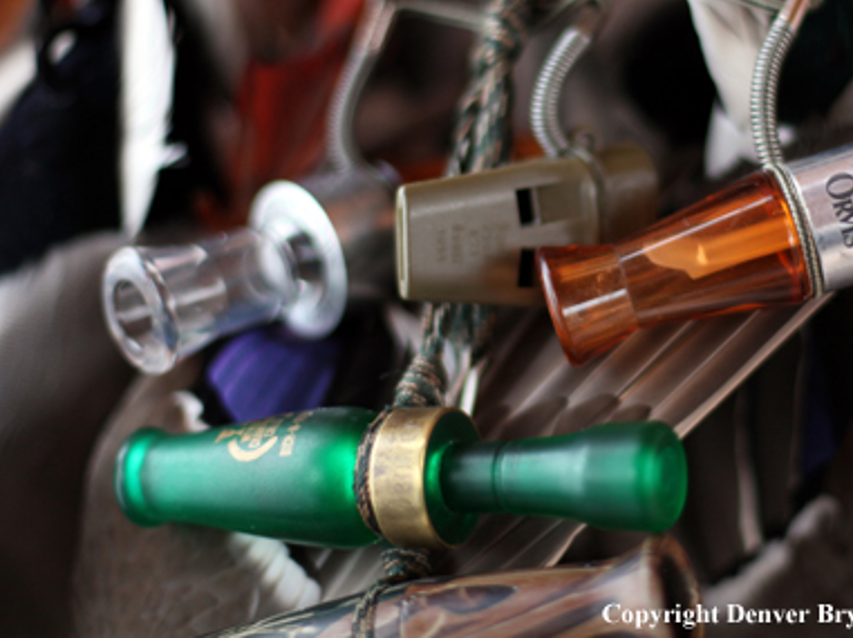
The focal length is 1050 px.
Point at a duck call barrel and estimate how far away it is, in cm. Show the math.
Location: (399, 475)
Opposite edges: (117, 475), (686, 475)
Span in the image = 686 − 117 = 569 px
Real span ≈ 12.0 cm
Depth = focal length × real span / span in the image = 1050 × 12.0 / 569 = 22.1 cm
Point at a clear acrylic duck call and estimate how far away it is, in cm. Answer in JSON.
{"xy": [793, 245], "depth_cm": 23.5}
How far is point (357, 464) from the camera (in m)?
0.225
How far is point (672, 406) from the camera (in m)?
0.250
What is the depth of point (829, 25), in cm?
27.8
